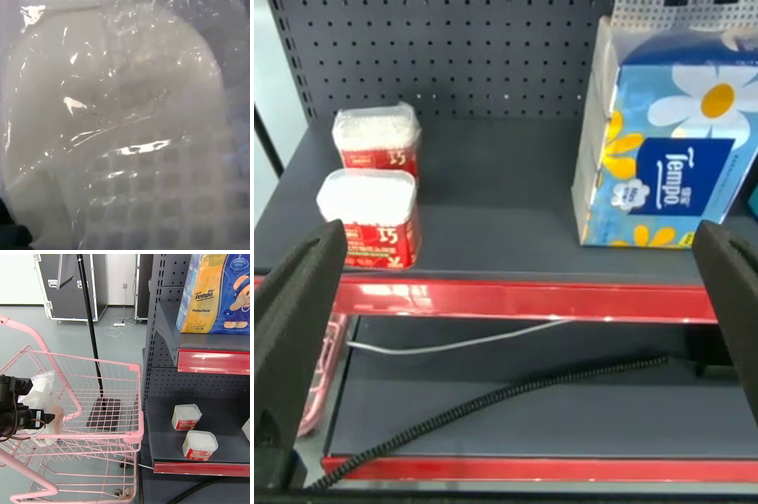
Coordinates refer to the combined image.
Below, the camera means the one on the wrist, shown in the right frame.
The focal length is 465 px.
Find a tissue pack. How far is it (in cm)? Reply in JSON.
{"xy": [687, 133], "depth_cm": 39.7}
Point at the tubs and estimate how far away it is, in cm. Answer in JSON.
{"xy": [369, 216], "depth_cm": 43.2}
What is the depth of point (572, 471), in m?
0.76
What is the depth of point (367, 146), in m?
0.52
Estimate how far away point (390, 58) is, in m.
0.63
